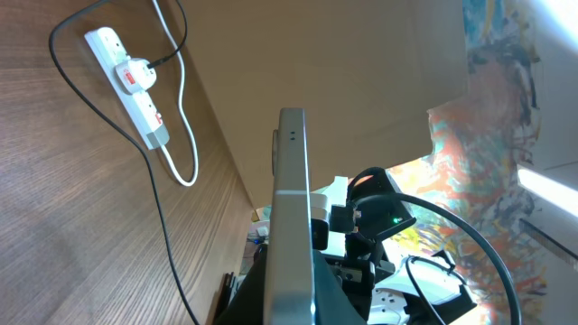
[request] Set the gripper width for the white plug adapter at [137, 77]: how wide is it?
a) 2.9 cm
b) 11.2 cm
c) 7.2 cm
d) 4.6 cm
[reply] d
